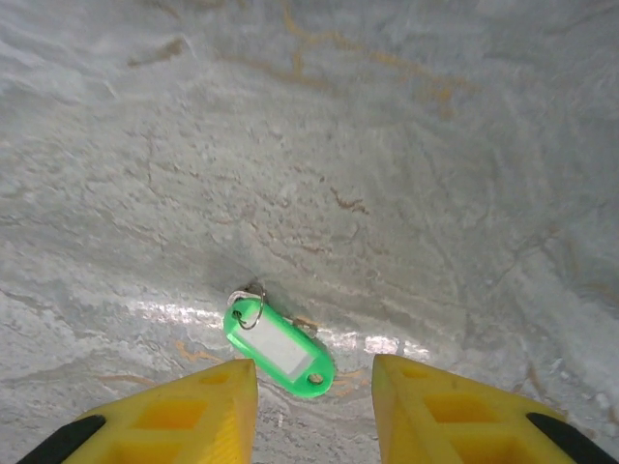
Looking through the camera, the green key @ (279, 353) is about 6 in away.
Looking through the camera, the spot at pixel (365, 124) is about 5 in away.
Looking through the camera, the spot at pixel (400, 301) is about 5 in away.
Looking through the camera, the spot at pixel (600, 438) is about 5 in away.
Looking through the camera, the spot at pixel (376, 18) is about 5 in away.
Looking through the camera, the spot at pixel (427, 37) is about 5 in away.
